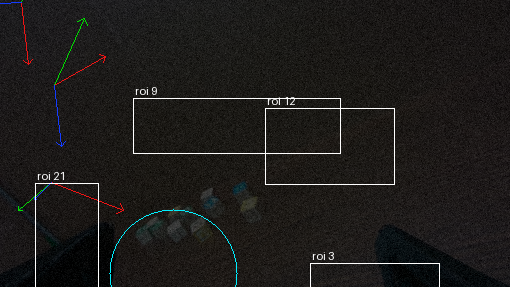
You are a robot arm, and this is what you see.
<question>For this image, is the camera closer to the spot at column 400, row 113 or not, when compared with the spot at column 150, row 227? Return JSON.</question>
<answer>{"value": true}</answer>
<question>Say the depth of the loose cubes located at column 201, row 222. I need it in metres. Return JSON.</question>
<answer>{"value_m": 0.502}</answer>
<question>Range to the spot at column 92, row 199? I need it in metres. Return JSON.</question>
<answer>{"value_m": 0.825}</answer>
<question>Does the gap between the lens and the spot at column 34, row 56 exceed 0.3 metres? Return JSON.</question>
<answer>{"value": true}</answer>
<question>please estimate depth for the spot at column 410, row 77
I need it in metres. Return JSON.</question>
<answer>{"value_m": 0.543}</answer>
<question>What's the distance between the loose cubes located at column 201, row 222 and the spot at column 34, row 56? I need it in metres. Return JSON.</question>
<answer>{"value_m": 0.580}</answer>
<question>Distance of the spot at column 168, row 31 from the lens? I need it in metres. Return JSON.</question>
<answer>{"value_m": 0.560}</answer>
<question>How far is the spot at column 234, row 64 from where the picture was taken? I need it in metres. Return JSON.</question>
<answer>{"value_m": 0.574}</answer>
